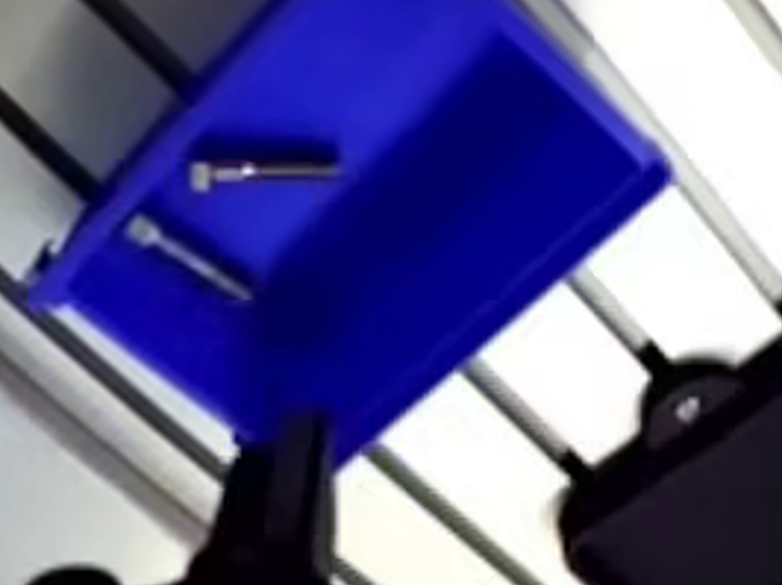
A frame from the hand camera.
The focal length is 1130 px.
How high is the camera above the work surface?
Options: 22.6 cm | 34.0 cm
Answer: 34.0 cm
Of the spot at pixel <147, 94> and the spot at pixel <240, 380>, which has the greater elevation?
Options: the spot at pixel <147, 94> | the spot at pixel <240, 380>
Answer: the spot at pixel <240, 380>
